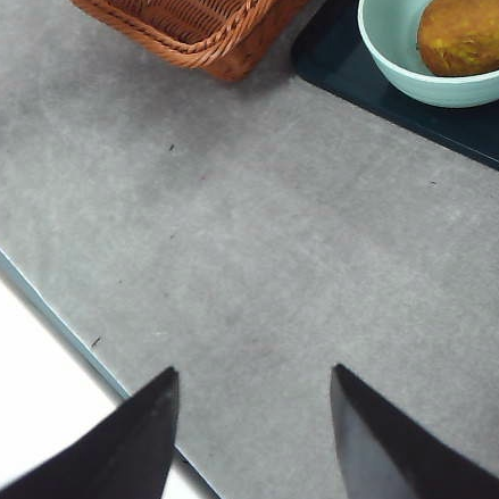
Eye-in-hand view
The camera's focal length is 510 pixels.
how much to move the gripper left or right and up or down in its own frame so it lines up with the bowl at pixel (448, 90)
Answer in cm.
10.6 cm right; 5.7 cm up

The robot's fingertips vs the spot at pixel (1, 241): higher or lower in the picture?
lower

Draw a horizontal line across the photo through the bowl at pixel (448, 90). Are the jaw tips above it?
no

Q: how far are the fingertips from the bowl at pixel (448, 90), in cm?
approx. 22.5 cm

